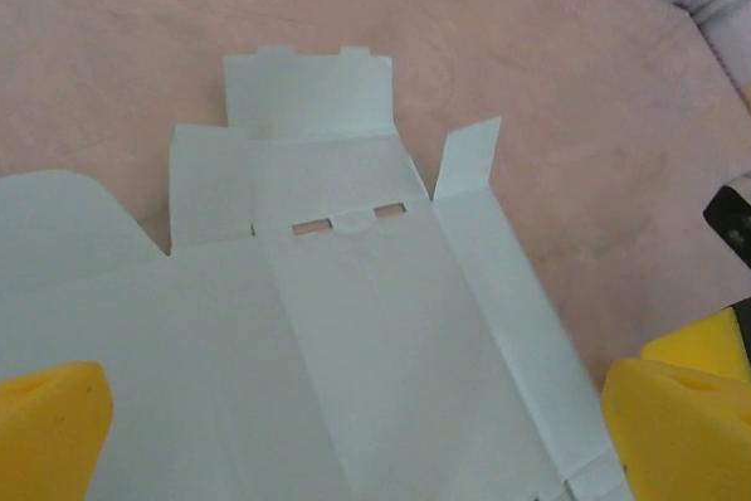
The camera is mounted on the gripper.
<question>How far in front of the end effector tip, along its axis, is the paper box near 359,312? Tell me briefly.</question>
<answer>Around 4.1 inches to go.</answer>
